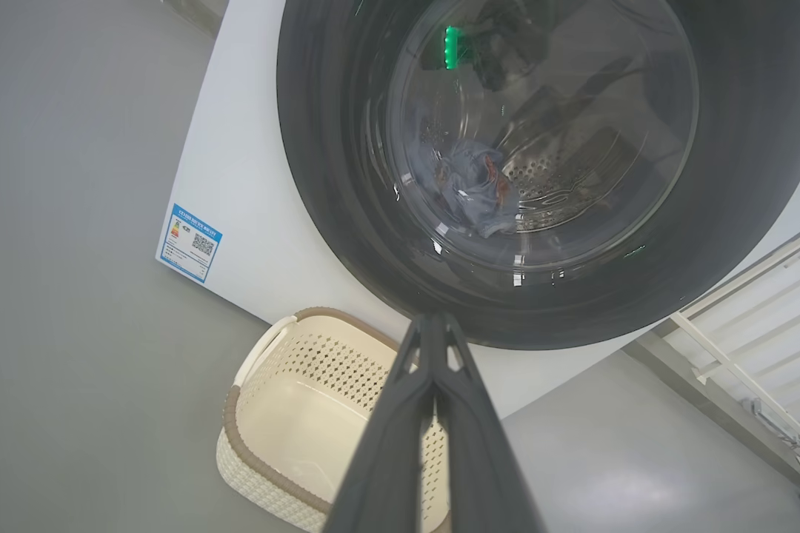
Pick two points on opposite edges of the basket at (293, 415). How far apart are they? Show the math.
Real size ≈ 24.1 cm
Edges: (256, 503), (338, 311)
Size in pixels = √((338 - 256)² + (503 - 311)²) = 209 px
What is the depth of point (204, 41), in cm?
98.9
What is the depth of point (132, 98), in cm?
69.8
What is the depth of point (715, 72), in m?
0.30
